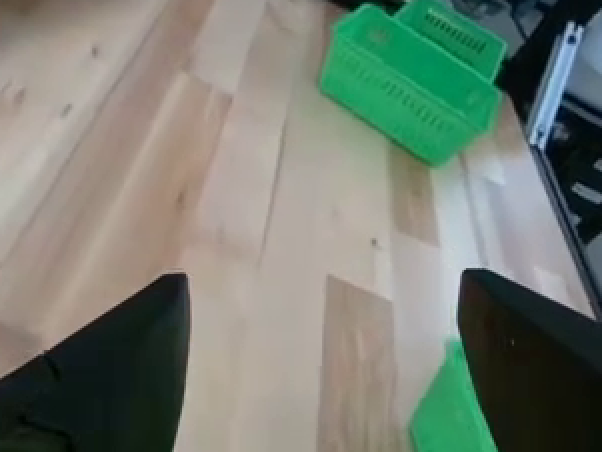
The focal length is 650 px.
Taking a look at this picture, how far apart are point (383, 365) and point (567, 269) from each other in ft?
0.854

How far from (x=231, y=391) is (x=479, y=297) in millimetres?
222

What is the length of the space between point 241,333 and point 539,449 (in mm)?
255

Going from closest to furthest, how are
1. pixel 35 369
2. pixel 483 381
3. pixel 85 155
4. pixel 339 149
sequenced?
pixel 35 369, pixel 483 381, pixel 85 155, pixel 339 149

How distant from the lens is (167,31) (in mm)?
508

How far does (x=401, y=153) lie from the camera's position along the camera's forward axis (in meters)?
0.556

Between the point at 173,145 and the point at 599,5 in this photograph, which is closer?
the point at 173,145

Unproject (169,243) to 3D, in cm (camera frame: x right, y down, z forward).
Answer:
(-7.2, 0.9, 35.0)

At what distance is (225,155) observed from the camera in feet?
1.413

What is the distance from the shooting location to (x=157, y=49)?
0.482 metres

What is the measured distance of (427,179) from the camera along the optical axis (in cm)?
54.6

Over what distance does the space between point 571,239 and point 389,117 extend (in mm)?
204

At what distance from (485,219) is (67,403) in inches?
20.14

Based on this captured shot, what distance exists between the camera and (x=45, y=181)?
1.101ft

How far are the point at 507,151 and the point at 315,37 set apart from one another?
0.752 ft

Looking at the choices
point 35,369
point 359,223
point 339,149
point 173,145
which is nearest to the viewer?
point 35,369

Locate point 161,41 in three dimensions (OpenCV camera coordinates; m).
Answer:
(-0.110, -0.144, 0.493)

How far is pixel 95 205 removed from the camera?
34.1cm

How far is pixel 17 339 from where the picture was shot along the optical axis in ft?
0.881

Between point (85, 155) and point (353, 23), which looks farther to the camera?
point (353, 23)

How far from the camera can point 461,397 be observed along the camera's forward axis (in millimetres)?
303

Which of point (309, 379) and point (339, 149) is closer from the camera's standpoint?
point (309, 379)

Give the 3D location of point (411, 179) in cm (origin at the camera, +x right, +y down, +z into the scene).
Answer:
(8.8, -3.9, 53.2)
